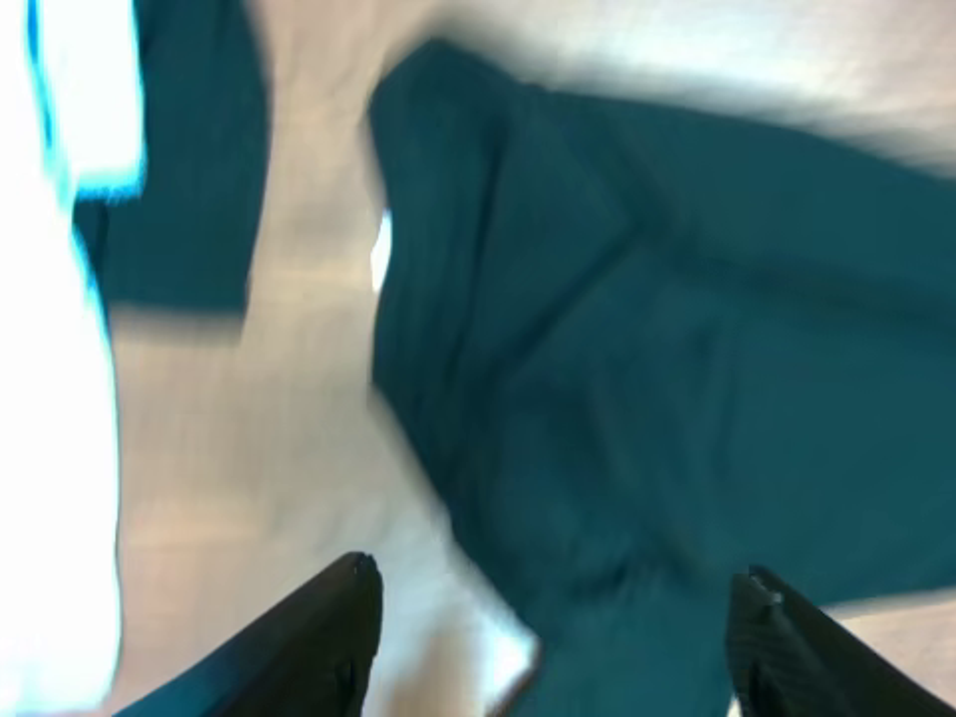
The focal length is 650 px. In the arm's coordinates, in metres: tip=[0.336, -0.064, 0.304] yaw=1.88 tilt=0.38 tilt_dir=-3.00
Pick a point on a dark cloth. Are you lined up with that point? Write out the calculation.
Dark cloth: pixel (170, 239)
Going straight down, the gripper lands at: (526, 374)
Error right in the picture ≈ -0.210 m
Error up in the picture ≈ 0.081 m
Picture right, in the arm's axes = (cos(yaw), sin(yaw)) = (cos(1.88), sin(1.88)) = (-0.304, 0.953)
Picture up, in the arm's axes = (-sin(yaw), cos(yaw)) = (-0.953, -0.304)
Move = error right · picture right + error up · picture up = -0.210 · (-0.304, 0.953) + 0.081 · (-0.953, -0.304) = (-0.013, -0.225) m
Target = tip + move = (0.336, -0.064) + (-0.013, -0.225) = (0.323, -0.289) m
Distance to move = √((-0.013)² + (-0.225)²) = 0.225 m
Lined up (within 0.02 m)? 0.225 ≥ 0.02, so no
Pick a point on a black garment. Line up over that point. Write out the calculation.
Black garment: pixel (759, 349)
Going straight down, the gripper lands at: (526, 374)
Error right in the picture ≈ 0.147 m
Error up in the picture ≈ 0.017 m
Picture right, in the arm's axes = (cos(yaw), sin(yaw)) = (cos(1.88), sin(1.88)) = (-0.304, 0.953)
Picture up, in the arm's axes = (-sin(yaw), cos(yaw)) = (-0.953, -0.304)
Move = error right · picture right + error up · picture up = 0.147 · (-0.304, 0.953) + 0.017 · (-0.953, -0.304) = (-0.061, 0.135) m
Target = tip + move = (0.336, -0.064) + (-0.061, 0.135) = (0.275, 0.071) m
Distance to move = √((-0.061)² + 0.135²) = 0.148 m
Lined up to begin with (within 0.02 m)? 0.148 ≥ 0.02, so no
